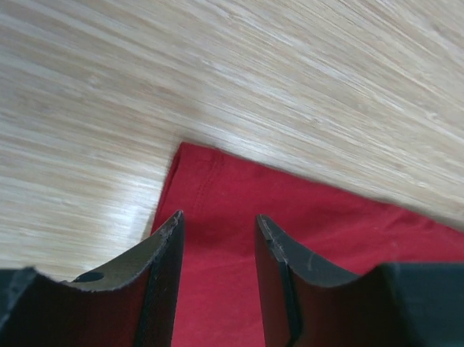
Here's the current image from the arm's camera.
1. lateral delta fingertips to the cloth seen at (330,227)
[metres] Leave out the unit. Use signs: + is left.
-0.082
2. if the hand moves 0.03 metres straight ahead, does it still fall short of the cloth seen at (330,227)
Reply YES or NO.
YES
